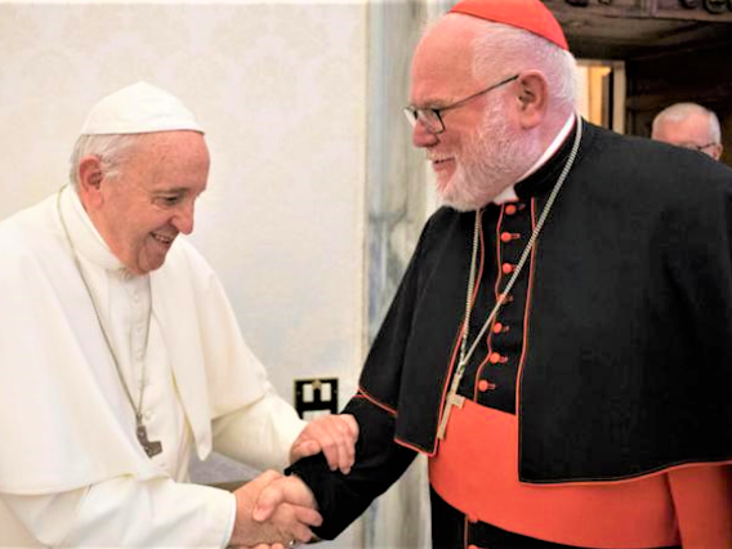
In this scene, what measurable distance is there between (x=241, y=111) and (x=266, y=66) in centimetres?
18

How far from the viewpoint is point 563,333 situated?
1934 millimetres

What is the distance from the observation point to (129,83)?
286cm

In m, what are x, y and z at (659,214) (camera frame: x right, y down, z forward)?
(0.64, -0.13, 1.89)

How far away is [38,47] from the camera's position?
277cm

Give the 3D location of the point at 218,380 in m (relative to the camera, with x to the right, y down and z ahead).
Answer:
(-0.47, 0.34, 2.75)

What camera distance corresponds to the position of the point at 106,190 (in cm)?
230

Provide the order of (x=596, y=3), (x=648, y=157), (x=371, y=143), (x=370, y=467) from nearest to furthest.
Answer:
(x=648, y=157) < (x=370, y=467) < (x=371, y=143) < (x=596, y=3)

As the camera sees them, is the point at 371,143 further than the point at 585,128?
Yes

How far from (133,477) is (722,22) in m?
3.72

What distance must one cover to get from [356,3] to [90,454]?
1.83 metres

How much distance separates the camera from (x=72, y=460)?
2.19m

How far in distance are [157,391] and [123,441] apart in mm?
246

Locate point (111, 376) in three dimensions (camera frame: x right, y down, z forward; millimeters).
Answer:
(-690, 278, 2350)

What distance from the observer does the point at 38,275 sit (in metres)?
2.26

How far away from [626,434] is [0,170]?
6.75 ft

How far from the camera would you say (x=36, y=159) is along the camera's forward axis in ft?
9.19

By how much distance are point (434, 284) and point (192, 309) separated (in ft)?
2.64

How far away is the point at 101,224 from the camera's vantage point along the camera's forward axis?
2354mm

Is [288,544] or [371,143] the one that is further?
[371,143]

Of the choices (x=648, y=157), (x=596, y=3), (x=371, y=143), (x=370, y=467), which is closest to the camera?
(x=648, y=157)

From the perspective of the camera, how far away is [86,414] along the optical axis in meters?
2.24

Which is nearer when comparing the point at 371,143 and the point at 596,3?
the point at 371,143
